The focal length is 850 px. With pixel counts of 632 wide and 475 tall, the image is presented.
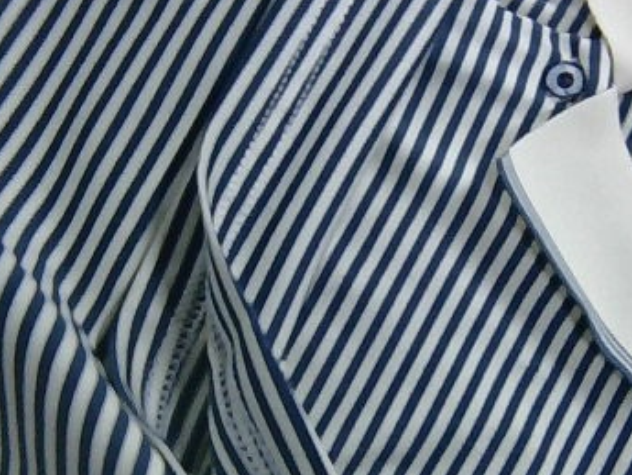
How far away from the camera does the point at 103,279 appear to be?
221mm

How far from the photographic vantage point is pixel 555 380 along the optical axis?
8.80 inches

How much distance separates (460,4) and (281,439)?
135mm

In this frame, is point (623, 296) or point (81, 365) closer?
point (81, 365)

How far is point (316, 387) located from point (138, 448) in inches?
2.04

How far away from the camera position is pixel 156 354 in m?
0.216

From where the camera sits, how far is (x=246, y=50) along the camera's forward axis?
9.35 inches

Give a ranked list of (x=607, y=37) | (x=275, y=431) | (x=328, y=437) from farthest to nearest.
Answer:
(x=607, y=37)
(x=328, y=437)
(x=275, y=431)

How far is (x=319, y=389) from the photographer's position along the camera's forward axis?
0.219 metres

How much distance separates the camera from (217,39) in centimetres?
23.9

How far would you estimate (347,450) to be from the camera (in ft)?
0.704

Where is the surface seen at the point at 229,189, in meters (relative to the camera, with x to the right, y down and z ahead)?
(-0.023, -0.013, 0.228)

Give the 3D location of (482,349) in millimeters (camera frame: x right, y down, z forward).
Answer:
(45, 30, 224)

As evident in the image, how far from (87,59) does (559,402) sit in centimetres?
15.7

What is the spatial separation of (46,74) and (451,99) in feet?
0.363

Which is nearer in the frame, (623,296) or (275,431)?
(275,431)

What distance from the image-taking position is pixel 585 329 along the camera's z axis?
22.7 centimetres

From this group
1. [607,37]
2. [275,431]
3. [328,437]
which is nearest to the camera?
[275,431]

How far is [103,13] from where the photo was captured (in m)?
0.239

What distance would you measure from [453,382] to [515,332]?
0.073 feet

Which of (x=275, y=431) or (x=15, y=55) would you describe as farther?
(x=15, y=55)

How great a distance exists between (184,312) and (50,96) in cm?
6.9

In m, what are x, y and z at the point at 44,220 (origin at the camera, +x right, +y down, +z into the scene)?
(-0.070, -0.004, 0.224)
